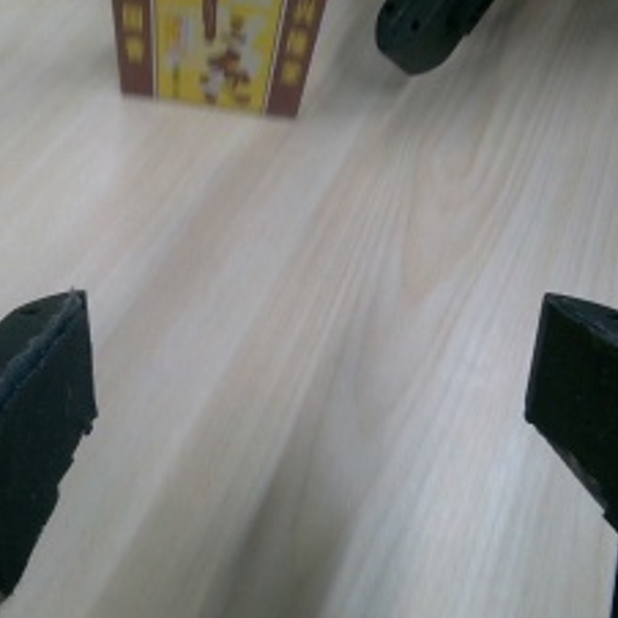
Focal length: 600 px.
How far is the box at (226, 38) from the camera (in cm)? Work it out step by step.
True span ≈ 5.8 cm
Endpoints: (118, 38), (315, 38)
Span in the image = 315 - 118 = 197 px
Depth = focal length * true span / span in the image = 600 * 5.8 / 197 = 17.7 cm
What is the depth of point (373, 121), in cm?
20.4
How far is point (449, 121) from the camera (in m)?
0.21
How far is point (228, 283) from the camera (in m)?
0.17
